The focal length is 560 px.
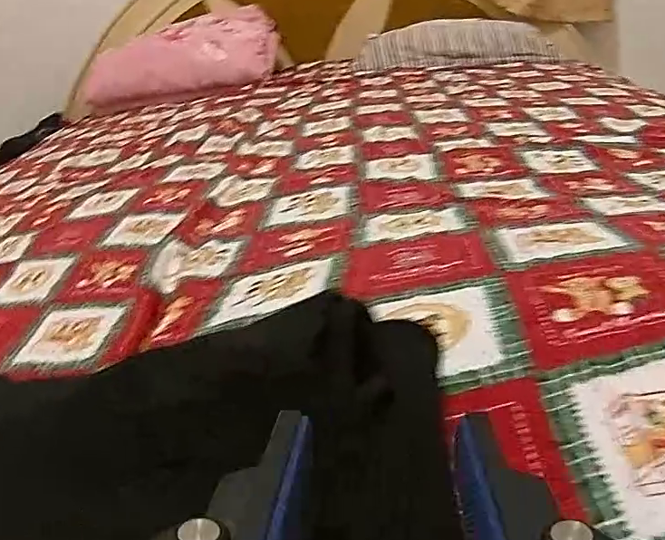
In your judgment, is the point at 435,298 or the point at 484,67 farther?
the point at 484,67

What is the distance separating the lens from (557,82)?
3.635 ft

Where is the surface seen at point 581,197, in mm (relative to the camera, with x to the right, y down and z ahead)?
(220, -65, 459)

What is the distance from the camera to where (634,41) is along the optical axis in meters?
1.68

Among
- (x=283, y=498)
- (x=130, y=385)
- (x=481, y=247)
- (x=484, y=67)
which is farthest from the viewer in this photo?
(x=484, y=67)

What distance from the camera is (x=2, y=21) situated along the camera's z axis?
183.0 centimetres

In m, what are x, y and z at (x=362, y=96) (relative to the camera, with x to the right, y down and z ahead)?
(0.059, -0.358, 1.115)

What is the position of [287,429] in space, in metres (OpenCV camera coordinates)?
(-0.009, 0.031, 0.108)

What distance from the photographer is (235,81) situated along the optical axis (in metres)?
1.50

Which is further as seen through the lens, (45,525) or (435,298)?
(435,298)

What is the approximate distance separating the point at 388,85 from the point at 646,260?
1029 mm

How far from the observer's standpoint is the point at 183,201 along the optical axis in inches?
24.77

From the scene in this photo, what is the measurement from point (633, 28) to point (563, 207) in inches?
67.77

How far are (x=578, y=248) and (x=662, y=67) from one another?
1898 millimetres

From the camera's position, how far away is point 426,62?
149.1cm

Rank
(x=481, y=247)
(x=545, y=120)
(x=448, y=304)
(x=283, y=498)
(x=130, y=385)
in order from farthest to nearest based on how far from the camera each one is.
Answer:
(x=545, y=120), (x=481, y=247), (x=448, y=304), (x=130, y=385), (x=283, y=498)

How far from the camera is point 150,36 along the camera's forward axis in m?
1.57

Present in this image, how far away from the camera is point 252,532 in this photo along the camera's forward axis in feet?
0.26

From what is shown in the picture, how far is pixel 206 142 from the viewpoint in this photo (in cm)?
92.5

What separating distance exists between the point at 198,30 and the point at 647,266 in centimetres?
161.5

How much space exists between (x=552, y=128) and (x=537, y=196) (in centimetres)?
33.1

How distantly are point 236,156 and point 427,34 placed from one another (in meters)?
1.01

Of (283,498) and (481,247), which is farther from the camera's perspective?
(481,247)
